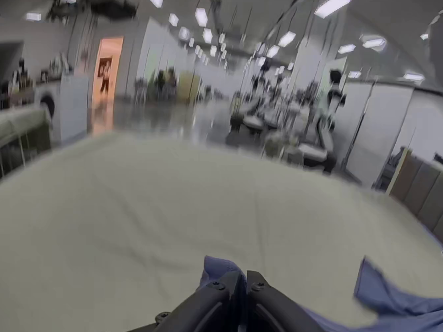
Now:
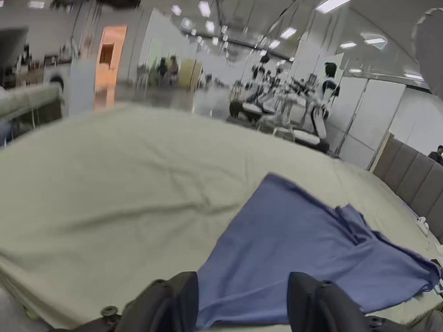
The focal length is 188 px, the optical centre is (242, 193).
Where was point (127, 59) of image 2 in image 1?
[125, 72]
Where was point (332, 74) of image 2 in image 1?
[337, 82]
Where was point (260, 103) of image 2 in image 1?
[261, 114]
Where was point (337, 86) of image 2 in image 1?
[343, 94]
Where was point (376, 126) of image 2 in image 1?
[384, 135]
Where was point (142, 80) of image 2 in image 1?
[140, 95]
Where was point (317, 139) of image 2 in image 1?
[324, 153]
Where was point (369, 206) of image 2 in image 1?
[399, 254]
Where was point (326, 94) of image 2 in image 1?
[332, 103]
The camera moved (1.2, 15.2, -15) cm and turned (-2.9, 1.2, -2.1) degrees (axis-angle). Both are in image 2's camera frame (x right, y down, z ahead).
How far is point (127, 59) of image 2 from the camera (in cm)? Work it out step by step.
In image 1: (125, 72)
Lens distortion: too large to triangulate
Depth ≈ 477.8 cm
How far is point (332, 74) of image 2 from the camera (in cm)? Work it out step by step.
In image 1: (337, 82)
Lens distortion: too large to triangulate
Depth ≈ 222.0 cm
